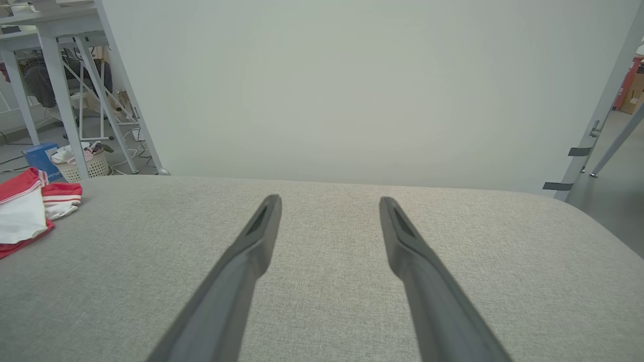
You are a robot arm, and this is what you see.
Input: how much further is the spot at pixel x=69, y=336 than the spot at pixel x=393, y=233 from the cam
Measure in inches. Round it. Reply in plain English.
Output: It's 6 in deeper.
